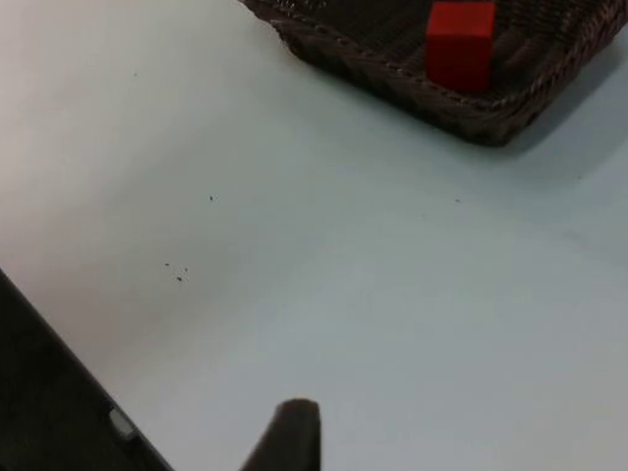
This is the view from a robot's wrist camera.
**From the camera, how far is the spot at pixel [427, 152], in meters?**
About 0.572 meters.

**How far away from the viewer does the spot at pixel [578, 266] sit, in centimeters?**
About 48.6 centimeters.

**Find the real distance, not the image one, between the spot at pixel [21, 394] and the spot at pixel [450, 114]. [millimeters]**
About 1069 millimeters.

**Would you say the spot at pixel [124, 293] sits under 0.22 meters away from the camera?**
No.

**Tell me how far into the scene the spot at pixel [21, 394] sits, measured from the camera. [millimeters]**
About 1336 millimeters.

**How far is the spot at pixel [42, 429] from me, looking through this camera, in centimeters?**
About 128.3 centimeters.

